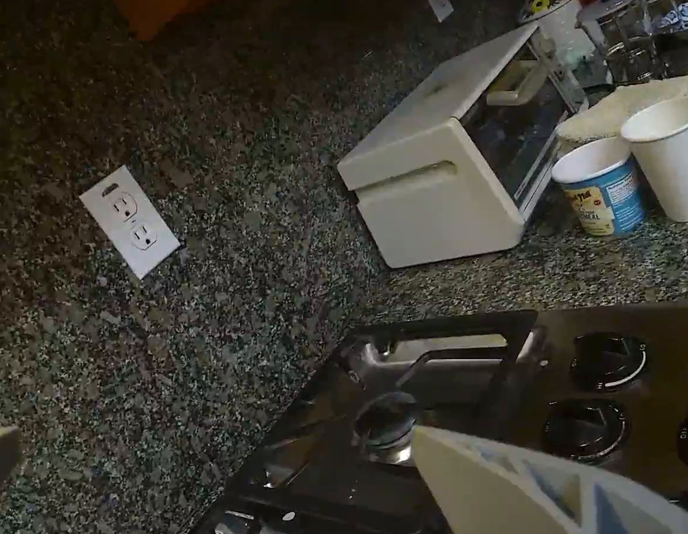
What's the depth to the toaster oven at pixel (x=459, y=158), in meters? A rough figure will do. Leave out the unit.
0.72
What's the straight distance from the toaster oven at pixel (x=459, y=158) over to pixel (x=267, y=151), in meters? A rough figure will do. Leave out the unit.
0.24
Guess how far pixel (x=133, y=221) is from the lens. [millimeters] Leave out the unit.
611
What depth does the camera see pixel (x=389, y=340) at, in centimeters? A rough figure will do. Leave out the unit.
69
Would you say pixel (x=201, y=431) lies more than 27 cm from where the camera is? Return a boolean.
true
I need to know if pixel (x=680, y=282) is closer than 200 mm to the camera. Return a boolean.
false
